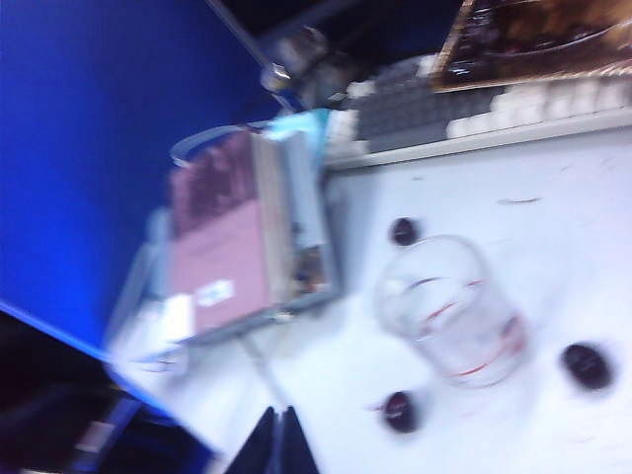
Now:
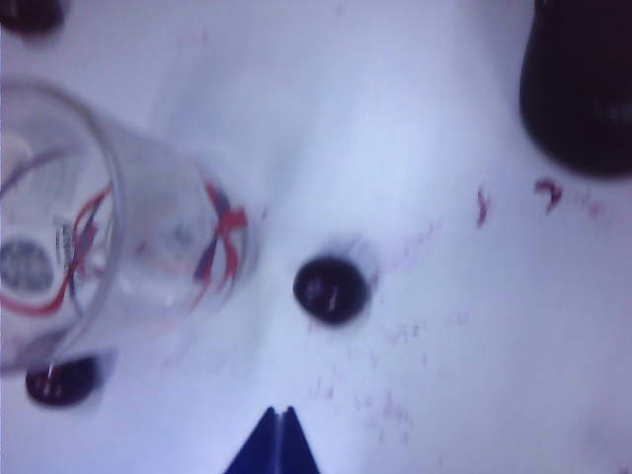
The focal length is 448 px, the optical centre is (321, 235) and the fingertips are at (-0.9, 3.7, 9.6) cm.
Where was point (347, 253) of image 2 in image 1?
[596, 350]
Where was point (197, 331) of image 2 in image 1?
[487, 397]
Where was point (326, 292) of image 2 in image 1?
[582, 358]
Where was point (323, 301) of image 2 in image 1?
[580, 364]
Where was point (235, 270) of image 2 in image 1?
[519, 351]
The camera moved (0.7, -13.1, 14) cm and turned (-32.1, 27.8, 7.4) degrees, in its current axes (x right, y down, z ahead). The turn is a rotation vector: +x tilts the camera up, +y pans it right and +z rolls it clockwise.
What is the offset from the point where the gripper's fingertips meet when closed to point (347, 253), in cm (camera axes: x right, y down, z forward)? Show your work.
Same point in image 1: (596, 350)
Lens distortion: small
Corrected for the turn = (596, 350) rotated by (32.1, -27.8, -7.4) degrees = (346, 70)
Parallax in y = 70 - 253 = -183 px
Pixels from centre = 70 - 235 = -165 px
Depth = (focal length · move down - pixels from centre · move ahead) / parallax = (448 · (-13.1) - (-165) · 14) / (-183) = (-5868.8 - (-2310)) / (-183) = -3558.8 / (-183) = 19.4 cm
Right of the camera = (x - centre x) · depth / focal length = (347 - 321) · 19.4 / 448 = 1.1 cm
Down from the camera = (y - centre y) · depth / focal length = (253 - 235) · 19.4 / 448 = 0.8 cm
From the fingertips = (right, down, depth) - fingertips = (1.1, 0.8, 19.4) - (-0.9, 3.7, 9.6) = (2.0, -2.9, 9.8) cm
Between the fingers? no
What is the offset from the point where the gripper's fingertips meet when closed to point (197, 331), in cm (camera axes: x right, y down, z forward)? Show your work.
Same point in image 1: (487, 397)
Lens distortion: small
Corrected for the turn = (487, 397) rotated by (32.1, -27.8, -7.4) degrees = (257, 125)
Parallax in y = 125 - 331 = -206 px
Pixels from centre = 125 - 235 = -110 px
Depth = (focal length · move down - pixels from centre · move ahead) / parallax = (448 · (-13.1) - (-110) · 14) / (-206) = (-5868.8 - (-1540)) / (-206) = -4328.8 / (-206) = 21.0 cm
Right of the camera = (x - centre x) · depth / focal length = (197 - 321) · 21.0 / 448 = -5.8 cm
Down from the camera = (y - centre y) · depth / focal length = (331 - 235) · 21.0 / 448 = 4.5 cm
From the fingertips = (right, down, depth) - fingertips = (-5.8, 4.5, 21.0) - (-0.9, 3.7, 9.6) = (-4.9, 0.8, 11.4) cm
Between the fingers? no
